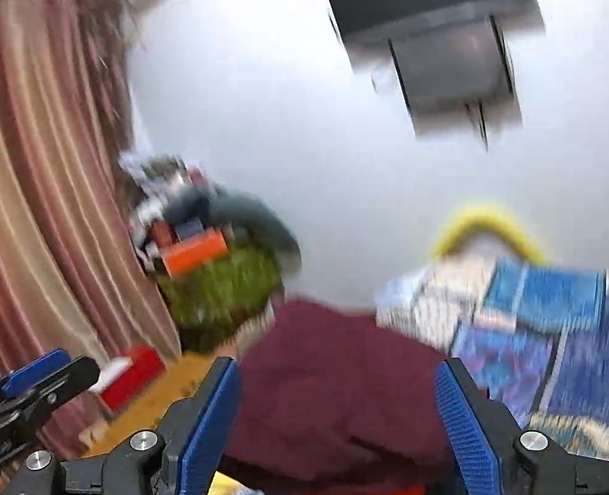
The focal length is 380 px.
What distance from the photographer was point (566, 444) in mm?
336

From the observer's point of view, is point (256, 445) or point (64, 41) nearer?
point (256, 445)

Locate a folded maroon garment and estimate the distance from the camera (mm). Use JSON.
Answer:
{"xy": [339, 393], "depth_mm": 374}

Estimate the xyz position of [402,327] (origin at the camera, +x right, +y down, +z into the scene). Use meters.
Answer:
(0.188, 0.154, 0.706)

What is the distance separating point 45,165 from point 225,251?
3.284 ft

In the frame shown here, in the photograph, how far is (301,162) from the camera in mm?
1706

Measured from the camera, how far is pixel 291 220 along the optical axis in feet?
6.081

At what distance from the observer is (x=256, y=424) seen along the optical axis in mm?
356

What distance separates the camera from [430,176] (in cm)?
145.6

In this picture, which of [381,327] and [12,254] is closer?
[381,327]

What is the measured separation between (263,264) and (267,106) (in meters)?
0.756

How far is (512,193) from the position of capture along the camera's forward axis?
1.312 m

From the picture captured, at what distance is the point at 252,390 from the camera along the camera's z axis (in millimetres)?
399

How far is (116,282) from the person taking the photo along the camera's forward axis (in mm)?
1706

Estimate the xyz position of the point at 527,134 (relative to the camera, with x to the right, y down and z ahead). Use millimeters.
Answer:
(815, -436, 1199)

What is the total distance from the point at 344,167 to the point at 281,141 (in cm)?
32.6

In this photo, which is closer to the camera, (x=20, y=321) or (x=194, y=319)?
(x=20, y=321)

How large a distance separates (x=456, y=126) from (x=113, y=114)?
5.802ft

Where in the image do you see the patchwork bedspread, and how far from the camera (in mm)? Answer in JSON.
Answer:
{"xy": [593, 368], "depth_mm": 475}
